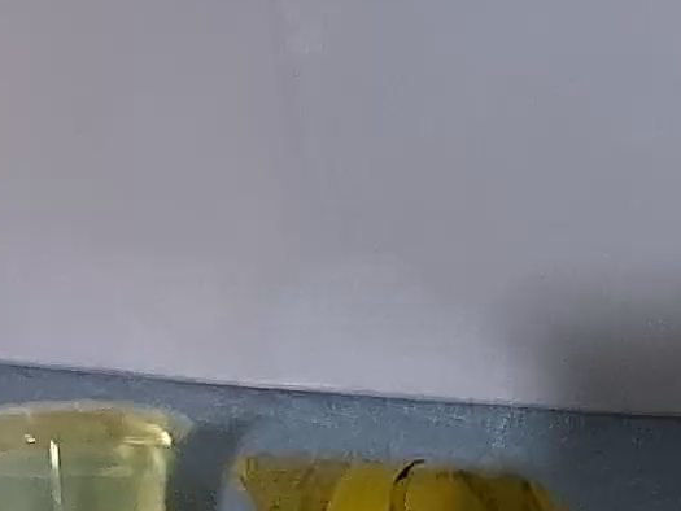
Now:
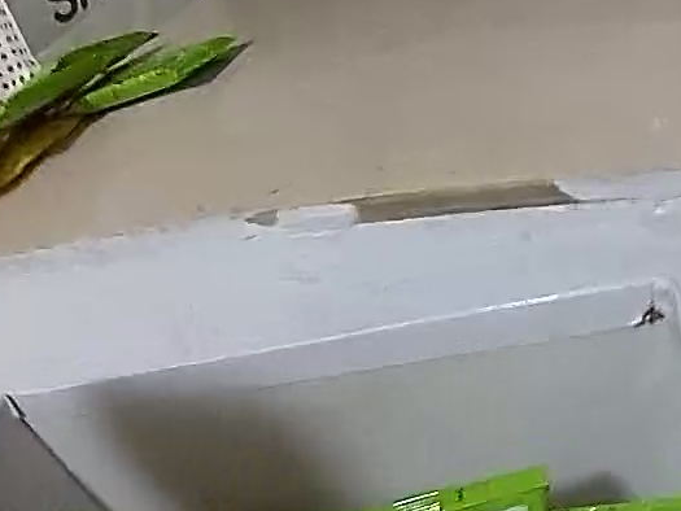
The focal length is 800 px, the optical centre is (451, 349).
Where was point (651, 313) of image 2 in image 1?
out of view
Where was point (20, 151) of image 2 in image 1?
out of view
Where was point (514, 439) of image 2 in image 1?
out of view
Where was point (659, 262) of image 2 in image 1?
out of view
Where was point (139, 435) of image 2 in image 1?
out of view
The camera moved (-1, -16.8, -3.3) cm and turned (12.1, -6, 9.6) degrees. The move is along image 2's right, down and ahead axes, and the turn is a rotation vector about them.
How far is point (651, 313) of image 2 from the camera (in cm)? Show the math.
Match in image 1: out of view, so can't triangulate
Depth by eye ≈ 24.4 cm
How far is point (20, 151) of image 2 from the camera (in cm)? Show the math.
Match in image 1: out of view, so can't triangulate
Depth by eye ≈ 51.6 cm
